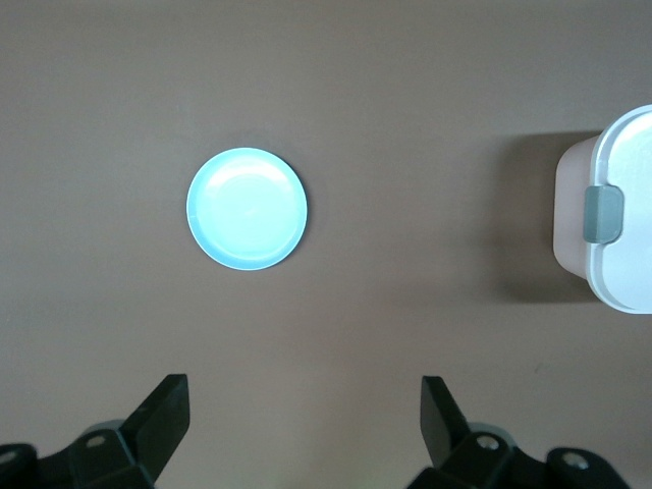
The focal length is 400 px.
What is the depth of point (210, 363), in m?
0.655
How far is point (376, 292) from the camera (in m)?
0.626
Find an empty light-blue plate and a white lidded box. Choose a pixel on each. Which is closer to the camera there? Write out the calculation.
Empty light-blue plate: pixel (246, 209), depth ~ 61.4 cm
White lidded box: pixel (621, 213), depth ~ 43.8 cm
Depths: 43.8 < 61.4
Closer to the camera: white lidded box
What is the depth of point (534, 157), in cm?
58.5
